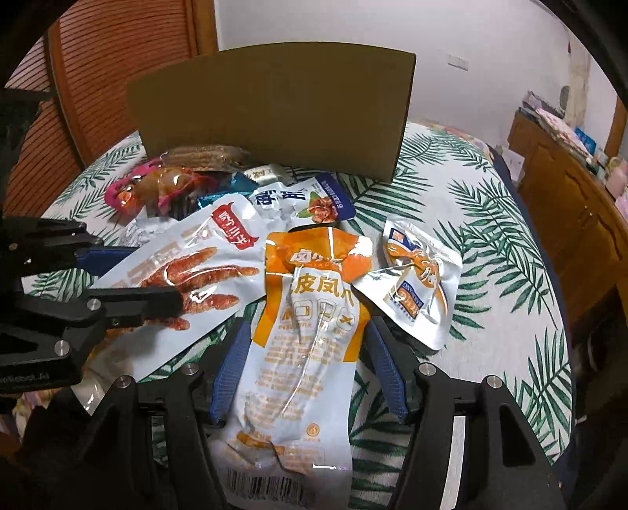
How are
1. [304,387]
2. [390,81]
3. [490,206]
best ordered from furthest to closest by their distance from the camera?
[490,206], [390,81], [304,387]

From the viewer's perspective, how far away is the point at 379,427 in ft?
0.301

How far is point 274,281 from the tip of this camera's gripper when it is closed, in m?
0.032

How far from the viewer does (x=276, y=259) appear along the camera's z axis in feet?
0.452

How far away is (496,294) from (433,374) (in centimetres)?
11.3

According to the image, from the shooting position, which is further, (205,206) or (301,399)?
(205,206)

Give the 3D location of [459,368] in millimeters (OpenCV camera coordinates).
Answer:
(85, 61, 106)

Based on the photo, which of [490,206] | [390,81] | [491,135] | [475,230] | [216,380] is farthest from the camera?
[491,135]

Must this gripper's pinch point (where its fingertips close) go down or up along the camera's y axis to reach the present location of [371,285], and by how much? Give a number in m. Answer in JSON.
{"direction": "up", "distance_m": 0.023}

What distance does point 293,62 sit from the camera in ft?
0.456

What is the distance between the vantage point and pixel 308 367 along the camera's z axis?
9.9 centimetres

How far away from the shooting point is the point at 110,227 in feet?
0.598

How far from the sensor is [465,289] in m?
0.138

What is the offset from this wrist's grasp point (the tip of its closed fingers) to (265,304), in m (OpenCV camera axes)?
(-0.025, -0.012, 0.003)

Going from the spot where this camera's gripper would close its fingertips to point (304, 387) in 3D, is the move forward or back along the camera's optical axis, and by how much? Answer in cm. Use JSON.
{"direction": "back", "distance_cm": 3.5}

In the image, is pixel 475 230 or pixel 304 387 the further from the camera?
pixel 475 230

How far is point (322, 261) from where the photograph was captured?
0.129 m

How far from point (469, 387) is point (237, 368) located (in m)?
0.093

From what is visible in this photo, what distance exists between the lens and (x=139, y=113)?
19.7 centimetres

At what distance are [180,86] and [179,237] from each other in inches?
6.55

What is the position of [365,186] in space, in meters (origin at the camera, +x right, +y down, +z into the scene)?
(0.052, -0.065, 0.204)

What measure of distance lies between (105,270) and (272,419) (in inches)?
4.82

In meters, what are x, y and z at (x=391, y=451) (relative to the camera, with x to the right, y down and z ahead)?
(0.040, 0.091, 0.083)

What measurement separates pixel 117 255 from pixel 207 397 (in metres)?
0.103

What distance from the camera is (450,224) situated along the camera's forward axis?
177mm

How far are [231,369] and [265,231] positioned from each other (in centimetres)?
9.1

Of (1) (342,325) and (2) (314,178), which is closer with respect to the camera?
(1) (342,325)
